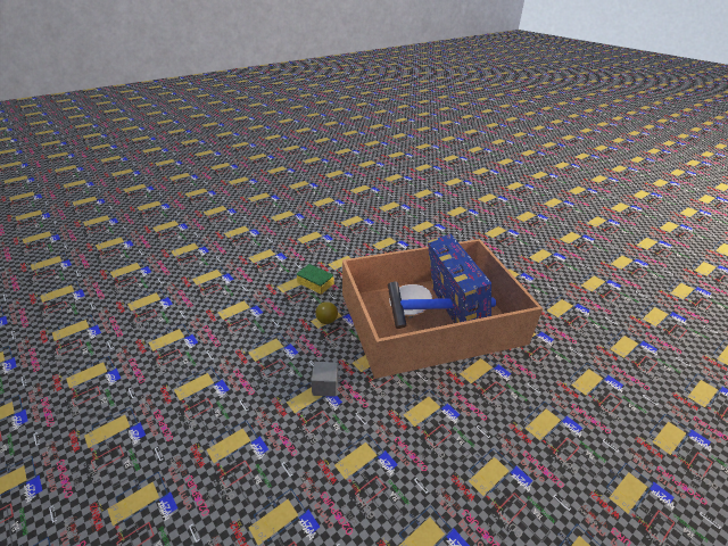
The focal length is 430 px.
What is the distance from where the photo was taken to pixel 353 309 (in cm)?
108.0

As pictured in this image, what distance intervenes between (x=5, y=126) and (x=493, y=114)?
2.59 m

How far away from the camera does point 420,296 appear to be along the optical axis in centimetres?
112.5

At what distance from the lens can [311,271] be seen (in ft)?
3.99

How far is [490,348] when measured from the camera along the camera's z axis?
1022mm

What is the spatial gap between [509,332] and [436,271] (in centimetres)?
23.6

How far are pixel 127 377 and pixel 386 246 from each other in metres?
0.80

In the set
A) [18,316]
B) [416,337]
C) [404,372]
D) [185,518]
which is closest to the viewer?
[185,518]

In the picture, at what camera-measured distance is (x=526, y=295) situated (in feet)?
3.37

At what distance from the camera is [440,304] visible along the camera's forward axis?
105.2 centimetres

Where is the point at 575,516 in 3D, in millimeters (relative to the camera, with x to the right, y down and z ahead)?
(364, 421, 740)

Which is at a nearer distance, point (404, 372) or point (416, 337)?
point (416, 337)

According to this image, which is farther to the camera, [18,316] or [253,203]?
[253,203]

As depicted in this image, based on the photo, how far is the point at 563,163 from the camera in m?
1.95

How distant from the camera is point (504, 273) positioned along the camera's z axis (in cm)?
110.3

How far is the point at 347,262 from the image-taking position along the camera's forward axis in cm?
111.9

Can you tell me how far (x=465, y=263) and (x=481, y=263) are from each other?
0.710 ft

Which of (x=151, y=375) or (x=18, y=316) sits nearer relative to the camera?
(x=151, y=375)

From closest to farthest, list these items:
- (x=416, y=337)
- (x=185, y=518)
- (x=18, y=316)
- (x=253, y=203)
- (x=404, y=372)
(x=185, y=518), (x=416, y=337), (x=404, y=372), (x=18, y=316), (x=253, y=203)

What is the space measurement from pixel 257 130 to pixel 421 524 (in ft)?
6.51

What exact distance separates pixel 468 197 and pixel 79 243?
1.36m

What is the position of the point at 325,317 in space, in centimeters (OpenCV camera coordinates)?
(-9.4, 11.1, 106.4)

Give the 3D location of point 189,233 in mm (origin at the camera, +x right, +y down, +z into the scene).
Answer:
(-578, -130, 1421)
